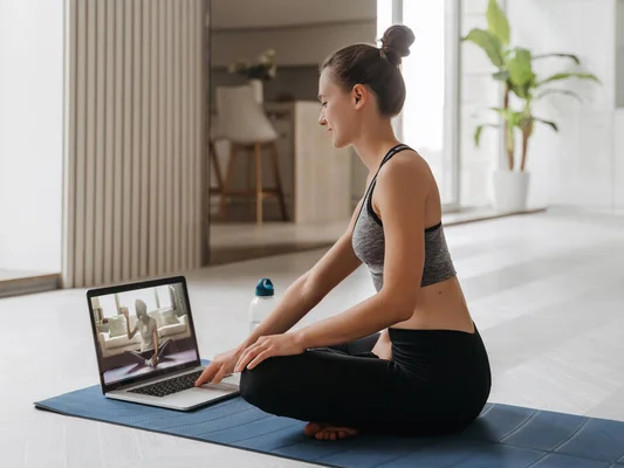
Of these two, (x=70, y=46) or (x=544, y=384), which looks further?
(x=70, y=46)

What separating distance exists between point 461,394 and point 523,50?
25.1ft

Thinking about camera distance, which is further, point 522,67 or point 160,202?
point 522,67

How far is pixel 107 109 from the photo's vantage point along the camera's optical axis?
4.56 meters

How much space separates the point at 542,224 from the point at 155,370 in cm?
595

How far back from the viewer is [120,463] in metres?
1.98

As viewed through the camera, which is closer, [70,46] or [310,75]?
[70,46]

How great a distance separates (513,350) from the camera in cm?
320

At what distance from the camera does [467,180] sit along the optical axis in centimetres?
986

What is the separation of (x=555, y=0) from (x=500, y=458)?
867 centimetres

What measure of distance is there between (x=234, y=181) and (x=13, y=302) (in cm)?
160

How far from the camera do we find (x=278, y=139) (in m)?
5.73

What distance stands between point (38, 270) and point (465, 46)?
625 centimetres

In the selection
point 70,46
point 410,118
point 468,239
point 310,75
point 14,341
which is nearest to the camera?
point 14,341

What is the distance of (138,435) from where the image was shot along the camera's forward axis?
2.17 metres

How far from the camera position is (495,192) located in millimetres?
9521

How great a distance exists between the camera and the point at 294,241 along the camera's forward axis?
6.04 meters

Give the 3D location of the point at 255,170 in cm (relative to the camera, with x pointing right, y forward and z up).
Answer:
(-29, 552, 33)

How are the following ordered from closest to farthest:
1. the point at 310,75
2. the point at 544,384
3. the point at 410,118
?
the point at 544,384 < the point at 310,75 < the point at 410,118

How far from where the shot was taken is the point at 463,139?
9.70m

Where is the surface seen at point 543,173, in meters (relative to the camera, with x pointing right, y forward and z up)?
(2.23, 10.15, 0.58)

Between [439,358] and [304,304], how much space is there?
1.07ft

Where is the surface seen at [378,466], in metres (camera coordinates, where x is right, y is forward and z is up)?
(0.12, 1.93, -0.43)
